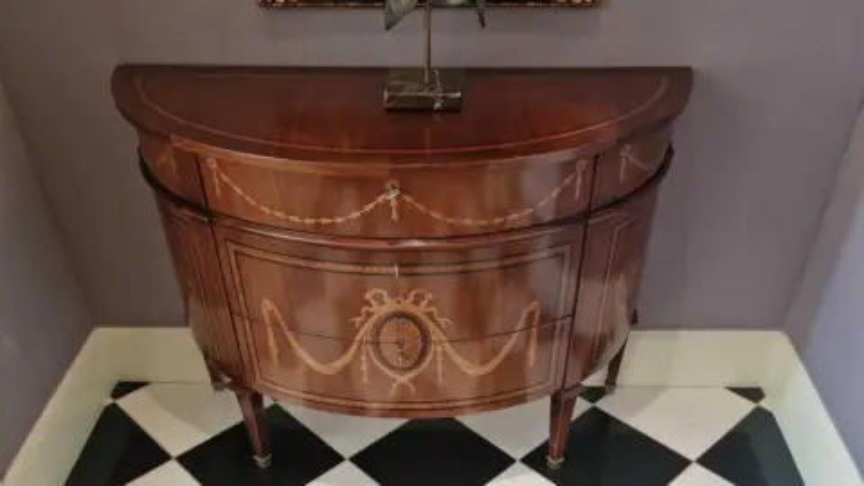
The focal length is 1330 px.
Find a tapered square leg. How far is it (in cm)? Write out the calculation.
Position in the image: (618, 359)
Edge pixels: (607, 393), (636, 312)
Size in the image = √((636 - 607)² + (393 - 312)²) = 86 px
Actual size ≈ 21.6 cm
Distance = focal length × actual size / size in the image = 1330 × 21.6 / 86 = 334.0 cm
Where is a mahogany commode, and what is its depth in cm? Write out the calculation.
Position in the image: (405, 233)
Edge pixels: (162, 222), (643, 238)
Size in the image = √((643 - 162)² + (238 - 222)²) = 481 px
Actual size ≈ 96.8 cm
Distance = focal length × actual size / size in the image = 1330 × 96.8 / 481 = 267.7 cm
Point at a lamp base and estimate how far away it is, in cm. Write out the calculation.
Position in the image: (422, 90)
Edge pixels: (384, 90), (461, 89)
Size in the image = √((461 - 384)² + (90 - 89)²) = 77 px
Actual size ≈ 15.5 cm
Distance = focal length × actual size / size in the image = 1330 × 15.5 / 77 = 267.7 cm
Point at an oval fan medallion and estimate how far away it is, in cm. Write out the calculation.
Position in the image: (400, 341)
Edge pixels: (378, 321), (422, 362)
Size in the image = √((422 - 378)² + (362 - 321)²) = 60 px
Actual size ≈ 12.4 cm
Distance = focal length × actual size / size in the image = 1330 × 12.4 / 60 = 274.9 cm
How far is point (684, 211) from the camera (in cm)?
311.8
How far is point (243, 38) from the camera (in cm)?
286.5
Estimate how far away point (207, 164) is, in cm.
259.2
